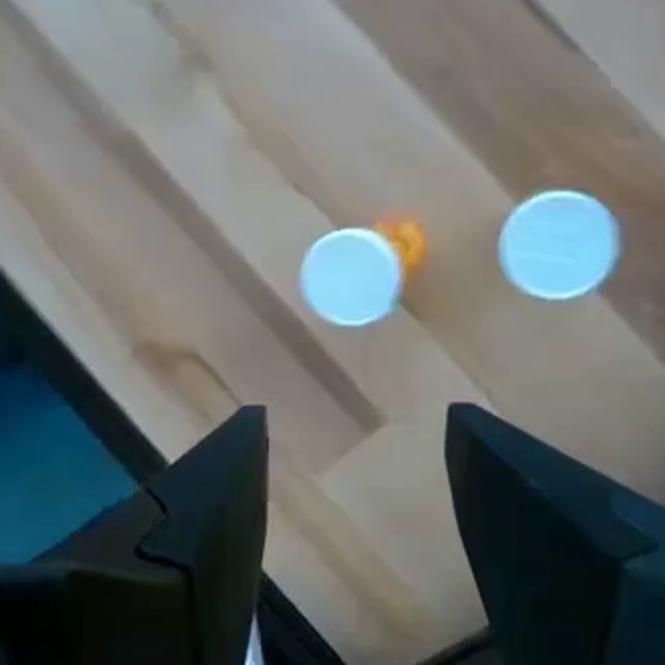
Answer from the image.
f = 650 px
The TCP, moving up or down in the tool frame to center on the white cap near x=353, y=267, needs to go 0.8 cm up.
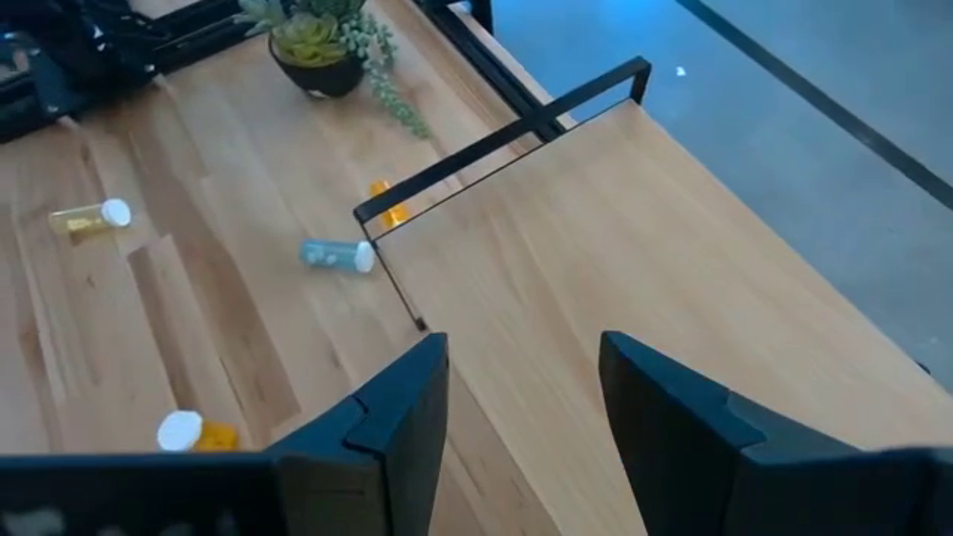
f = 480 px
The TCP, moving up or down in the tool frame to center on the white cap near x=180, y=429, needs to go 16.3 cm down.
